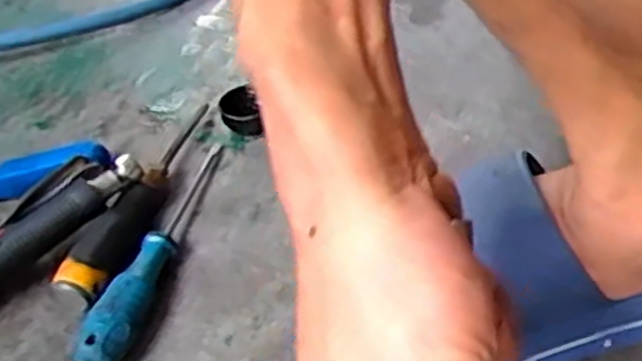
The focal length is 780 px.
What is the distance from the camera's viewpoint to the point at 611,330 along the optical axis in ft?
1.28

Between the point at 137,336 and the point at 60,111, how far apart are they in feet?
0.87

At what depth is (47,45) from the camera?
0.72 meters

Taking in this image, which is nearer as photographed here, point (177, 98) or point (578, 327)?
point (578, 327)

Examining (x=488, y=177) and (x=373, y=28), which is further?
(x=488, y=177)

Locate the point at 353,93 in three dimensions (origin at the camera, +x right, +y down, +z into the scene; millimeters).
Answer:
(11, -27, 244)

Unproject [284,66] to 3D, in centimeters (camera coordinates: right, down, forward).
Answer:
(-1.0, -3.4, 24.3)

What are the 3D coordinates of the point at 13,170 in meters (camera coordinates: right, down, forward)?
(-0.205, -0.005, 0.574)

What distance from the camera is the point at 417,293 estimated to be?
0.21 m

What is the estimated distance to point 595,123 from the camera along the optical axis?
1.014ft

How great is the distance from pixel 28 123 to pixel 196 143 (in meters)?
0.15

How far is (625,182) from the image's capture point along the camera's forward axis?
331 millimetres

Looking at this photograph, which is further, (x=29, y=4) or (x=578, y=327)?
(x=29, y=4)

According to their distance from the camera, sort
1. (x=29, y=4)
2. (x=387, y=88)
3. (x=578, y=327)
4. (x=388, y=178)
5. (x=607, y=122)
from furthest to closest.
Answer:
(x=29, y=4)
(x=578, y=327)
(x=607, y=122)
(x=387, y=88)
(x=388, y=178)

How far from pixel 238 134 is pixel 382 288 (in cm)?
39.5

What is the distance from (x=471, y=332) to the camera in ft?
0.69

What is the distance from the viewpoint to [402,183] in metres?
0.23

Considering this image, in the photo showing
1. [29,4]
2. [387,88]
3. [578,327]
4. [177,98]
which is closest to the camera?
[387,88]

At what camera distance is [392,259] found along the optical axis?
21.5 cm

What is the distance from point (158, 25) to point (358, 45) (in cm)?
51.9

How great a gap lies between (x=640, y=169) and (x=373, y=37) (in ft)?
0.46

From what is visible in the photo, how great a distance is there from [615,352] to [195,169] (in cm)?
31.3

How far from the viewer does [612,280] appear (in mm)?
368
